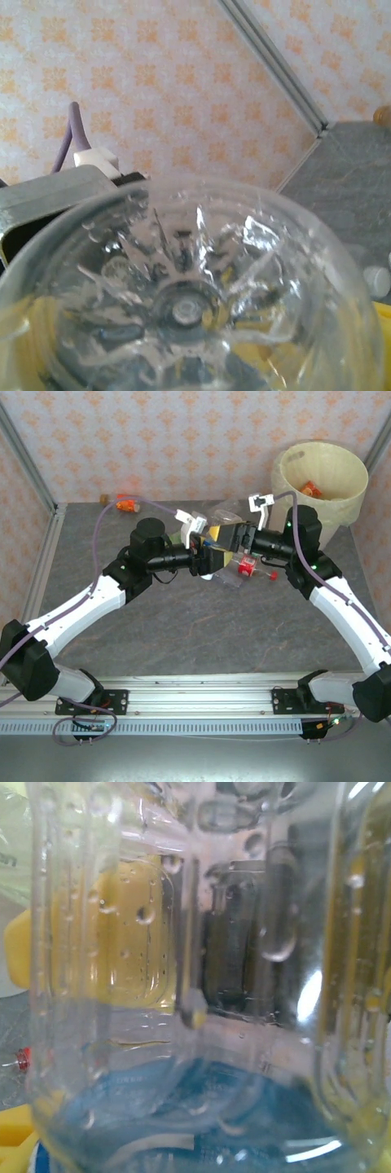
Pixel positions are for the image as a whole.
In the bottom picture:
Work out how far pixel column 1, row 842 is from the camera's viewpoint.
12 in, roughly.

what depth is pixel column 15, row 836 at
Its depth is about 12 in.

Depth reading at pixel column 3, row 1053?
Estimated at 16 in.

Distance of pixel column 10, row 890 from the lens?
Maybe 13 in.

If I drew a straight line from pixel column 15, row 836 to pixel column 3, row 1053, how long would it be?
Estimated: 11 in.

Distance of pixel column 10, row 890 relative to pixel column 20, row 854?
Just about 2 in.

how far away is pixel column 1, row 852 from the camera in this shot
Approximately 12 in.

